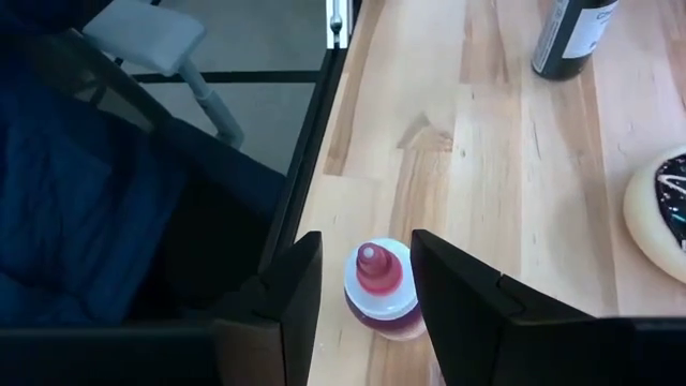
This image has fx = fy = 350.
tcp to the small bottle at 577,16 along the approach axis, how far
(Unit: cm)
12.8 centimeters
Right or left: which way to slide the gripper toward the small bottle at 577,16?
right
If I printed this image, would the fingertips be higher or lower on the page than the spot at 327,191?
lower
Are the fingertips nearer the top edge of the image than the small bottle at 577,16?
no
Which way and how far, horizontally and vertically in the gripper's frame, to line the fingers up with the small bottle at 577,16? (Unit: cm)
right 12.6 centimeters; up 8.0 centimeters
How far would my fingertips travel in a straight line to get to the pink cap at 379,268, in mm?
7 millimeters
